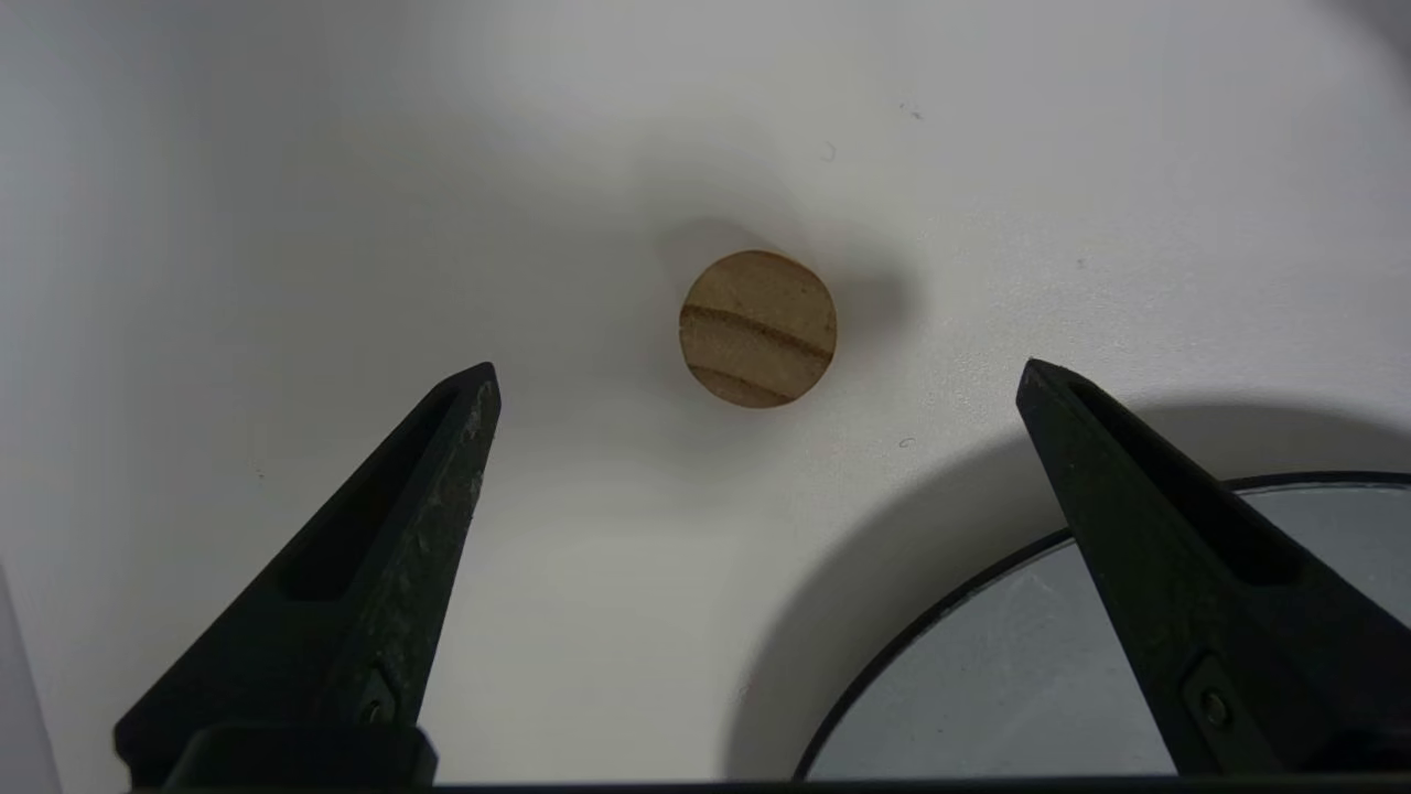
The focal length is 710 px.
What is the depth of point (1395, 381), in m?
0.155
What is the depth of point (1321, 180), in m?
0.149
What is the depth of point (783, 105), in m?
0.158
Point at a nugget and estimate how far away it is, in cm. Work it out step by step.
Pixel: (757, 329)
Opposite edges: (686, 294), (829, 366)
Size in the image = √((829 - 686)² + (366 - 294)²) = 160 px
Physical size ≈ 3.4 cm
Depth = focal length × physical size / size in the image = 710 × 3.4 / 160 = 15.1 cm
